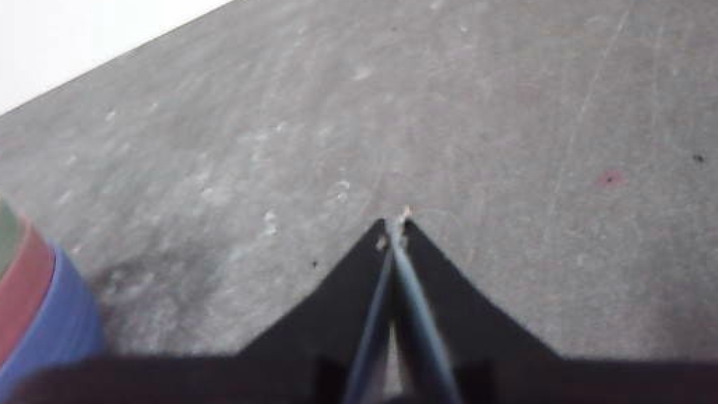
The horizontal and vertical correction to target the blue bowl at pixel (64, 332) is sixteen centimetres left and fourteen centimetres down.
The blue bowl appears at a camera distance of thirty-one centimetres.
